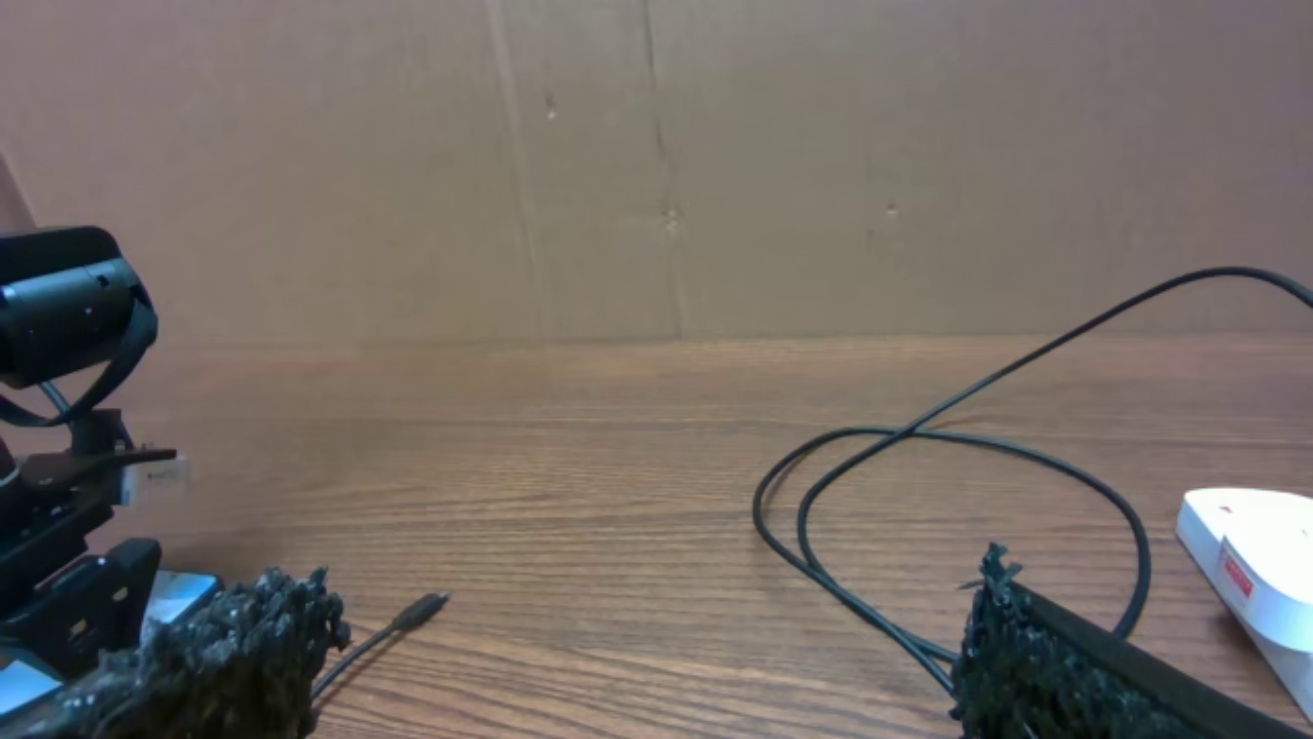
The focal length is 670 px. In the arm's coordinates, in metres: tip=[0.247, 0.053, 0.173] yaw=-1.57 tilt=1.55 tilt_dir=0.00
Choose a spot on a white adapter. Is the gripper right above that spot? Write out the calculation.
White adapter: pixel (1242, 526)
Going straight down, the gripper lands: below the image
Gap right in the image ≈ 0.254 m
Gap up in the image ≈ 0.173 m
Image right, in the arm's axes = (cos(yaw), sin(yaw)) = (cos(-1.57), sin(-1.57)) = (0.001, -1.000)
Image up, in the arm's axes = (-sin(yaw), cos(yaw)) = (1.000, 0.001)
Move = gap right × image right + gap up × image up = 0.254 × (0.001, -1.000) + 0.173 × (1.000, 0.001) = (0.173, -0.254) m
New position = tip + move = (0.247, 0.053) + (0.173, -0.254) = (0.420, -0.201) m
Length of the move = √(0.173² + (-0.254)²) = 0.307 m
Lined up (within 0.02 m)? 0.307 ≥ 0.02, so no
